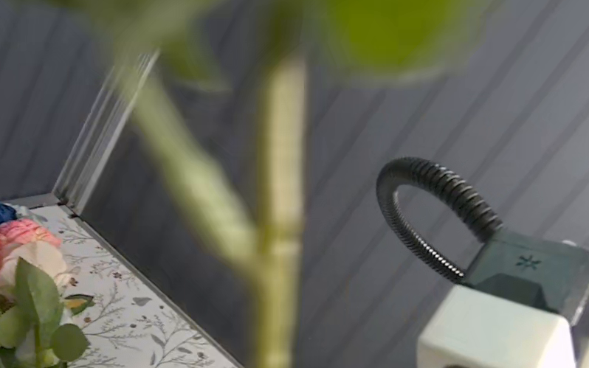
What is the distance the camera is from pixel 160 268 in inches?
34.60

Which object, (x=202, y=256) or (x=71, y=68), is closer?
(x=71, y=68)

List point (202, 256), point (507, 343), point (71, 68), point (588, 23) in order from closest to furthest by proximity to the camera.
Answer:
point (507, 343)
point (588, 23)
point (71, 68)
point (202, 256)

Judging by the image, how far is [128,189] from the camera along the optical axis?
0.884 m

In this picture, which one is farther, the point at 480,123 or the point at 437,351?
the point at 480,123

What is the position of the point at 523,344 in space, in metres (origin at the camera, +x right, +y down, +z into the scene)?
(0.053, 0.034, 0.105)

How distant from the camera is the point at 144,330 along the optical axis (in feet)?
2.384

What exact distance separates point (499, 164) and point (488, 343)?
1.967 ft

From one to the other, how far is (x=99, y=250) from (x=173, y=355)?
0.687 feet

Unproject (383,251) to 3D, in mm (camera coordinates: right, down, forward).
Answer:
(137, 98, 729)

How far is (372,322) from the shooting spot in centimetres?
74.7

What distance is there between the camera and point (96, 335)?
0.672m

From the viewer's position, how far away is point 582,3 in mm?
605

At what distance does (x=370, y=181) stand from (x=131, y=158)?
0.408 meters

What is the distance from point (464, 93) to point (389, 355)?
1.249ft

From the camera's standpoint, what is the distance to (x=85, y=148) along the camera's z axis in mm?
879

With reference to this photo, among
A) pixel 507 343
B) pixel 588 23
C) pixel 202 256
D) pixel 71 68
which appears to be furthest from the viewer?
pixel 202 256

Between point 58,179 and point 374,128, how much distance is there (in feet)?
1.781

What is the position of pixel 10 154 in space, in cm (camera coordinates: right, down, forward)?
(-39.9, -3.3, 77.4)

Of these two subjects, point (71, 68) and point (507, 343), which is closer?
point (507, 343)

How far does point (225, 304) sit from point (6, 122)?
1.286 ft

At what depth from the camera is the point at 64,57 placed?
0.744 m

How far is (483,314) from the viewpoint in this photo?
11.4 cm
